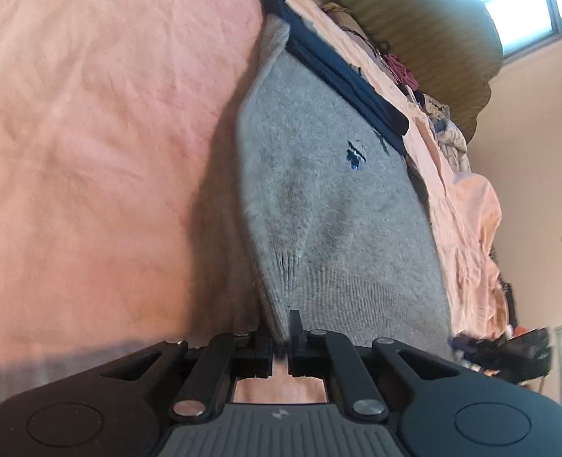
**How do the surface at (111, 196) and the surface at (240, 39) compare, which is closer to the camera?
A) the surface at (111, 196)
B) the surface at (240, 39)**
A

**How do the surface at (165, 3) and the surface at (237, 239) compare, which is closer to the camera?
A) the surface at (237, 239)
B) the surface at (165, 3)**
A

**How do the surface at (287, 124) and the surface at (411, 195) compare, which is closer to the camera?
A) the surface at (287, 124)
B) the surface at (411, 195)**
A

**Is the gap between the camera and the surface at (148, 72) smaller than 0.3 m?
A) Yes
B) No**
A

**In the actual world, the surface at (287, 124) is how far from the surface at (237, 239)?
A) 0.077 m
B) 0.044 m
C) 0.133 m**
C

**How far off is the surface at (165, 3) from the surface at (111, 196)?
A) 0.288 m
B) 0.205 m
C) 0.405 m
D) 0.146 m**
B

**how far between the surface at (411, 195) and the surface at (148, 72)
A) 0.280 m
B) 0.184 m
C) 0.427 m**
C

